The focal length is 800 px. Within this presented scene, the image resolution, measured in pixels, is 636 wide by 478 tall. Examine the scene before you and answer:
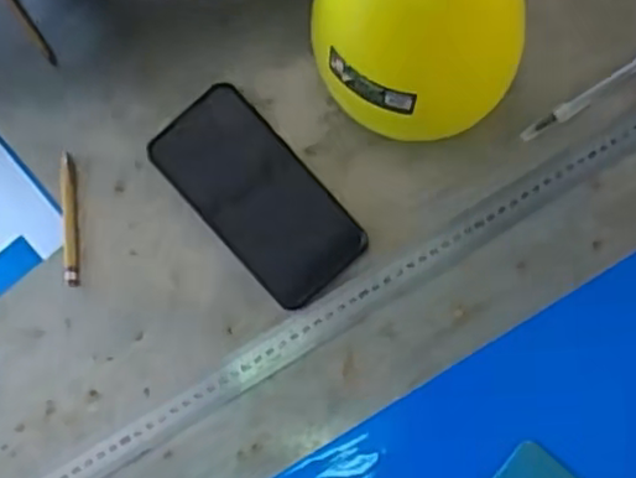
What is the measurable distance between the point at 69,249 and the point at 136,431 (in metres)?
0.141

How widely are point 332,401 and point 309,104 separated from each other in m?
0.220

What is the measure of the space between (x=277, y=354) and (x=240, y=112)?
0.594ft

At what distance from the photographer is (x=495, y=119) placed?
1.913 ft

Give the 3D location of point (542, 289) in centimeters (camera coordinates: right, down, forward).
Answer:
(16.6, 3.7, 57.4)

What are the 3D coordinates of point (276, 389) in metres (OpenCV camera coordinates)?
(-0.029, 0.109, 0.584)

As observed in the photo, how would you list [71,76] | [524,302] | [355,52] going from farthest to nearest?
[71,76]
[524,302]
[355,52]

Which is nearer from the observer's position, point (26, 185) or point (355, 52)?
point (355, 52)

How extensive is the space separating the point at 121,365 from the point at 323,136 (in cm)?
22.2

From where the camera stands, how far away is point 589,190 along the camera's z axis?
1.887ft

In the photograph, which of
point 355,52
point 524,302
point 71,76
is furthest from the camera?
point 71,76

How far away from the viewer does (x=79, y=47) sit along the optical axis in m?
0.645

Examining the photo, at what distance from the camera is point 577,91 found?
0.578 metres

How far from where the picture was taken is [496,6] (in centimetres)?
46.3

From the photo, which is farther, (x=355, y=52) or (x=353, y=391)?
(x=353, y=391)

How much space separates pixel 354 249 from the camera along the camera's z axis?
590 millimetres

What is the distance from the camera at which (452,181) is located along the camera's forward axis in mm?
588

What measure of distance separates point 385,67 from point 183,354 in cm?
26.2

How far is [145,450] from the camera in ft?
1.946

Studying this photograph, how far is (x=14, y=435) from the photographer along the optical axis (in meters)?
0.605

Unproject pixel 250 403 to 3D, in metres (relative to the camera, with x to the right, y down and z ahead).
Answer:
(-0.047, 0.119, 0.587)

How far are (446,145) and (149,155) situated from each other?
21.8 cm
